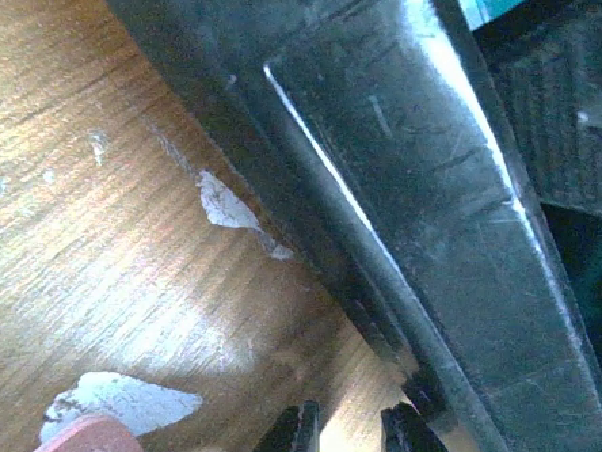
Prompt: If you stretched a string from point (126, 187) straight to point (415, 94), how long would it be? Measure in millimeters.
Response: Around 43 mm.

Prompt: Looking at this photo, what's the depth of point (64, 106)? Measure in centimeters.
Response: I'd estimate 7.2 cm.

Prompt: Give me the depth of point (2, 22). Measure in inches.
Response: Close to 2.7 in.

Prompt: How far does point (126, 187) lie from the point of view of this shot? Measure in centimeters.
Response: Close to 7.7 cm.

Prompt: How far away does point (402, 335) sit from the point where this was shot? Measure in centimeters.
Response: Looks like 7.2 cm.

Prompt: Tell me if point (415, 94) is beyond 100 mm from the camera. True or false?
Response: False

